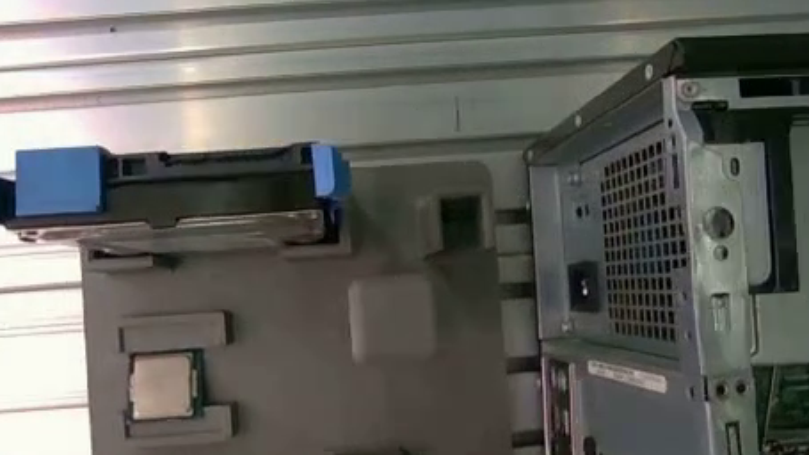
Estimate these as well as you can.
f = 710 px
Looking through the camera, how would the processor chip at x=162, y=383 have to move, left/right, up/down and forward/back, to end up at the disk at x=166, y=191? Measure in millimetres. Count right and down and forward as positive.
(36, -83, -134)
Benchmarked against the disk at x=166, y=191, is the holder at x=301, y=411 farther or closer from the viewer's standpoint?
farther
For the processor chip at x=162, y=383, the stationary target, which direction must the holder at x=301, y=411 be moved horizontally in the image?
left
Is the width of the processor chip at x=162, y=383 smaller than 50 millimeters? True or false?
true
